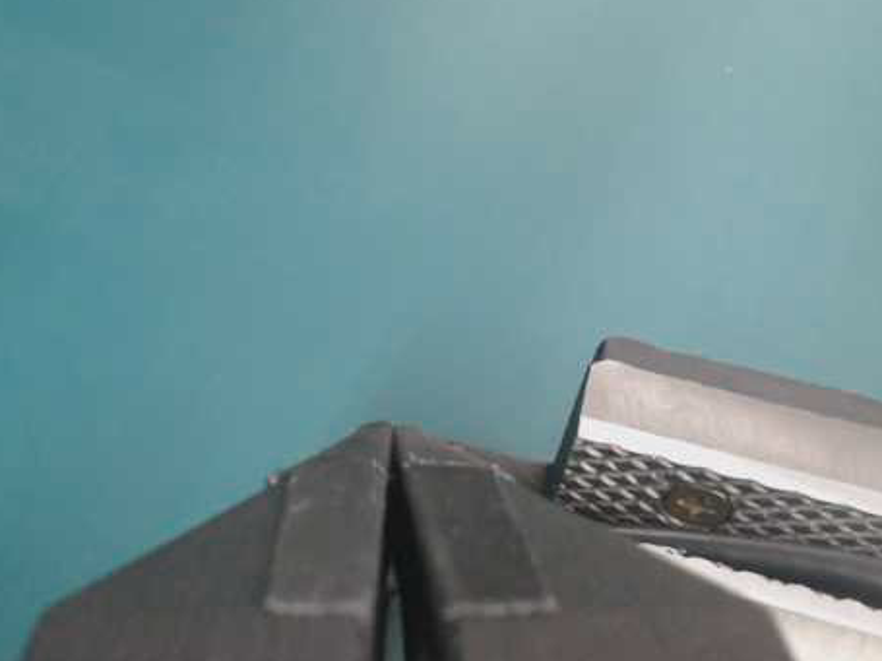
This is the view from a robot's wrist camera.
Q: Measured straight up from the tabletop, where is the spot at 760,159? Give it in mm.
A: Its height is 0 mm.
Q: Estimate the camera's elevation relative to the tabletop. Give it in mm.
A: It's 217 mm up.
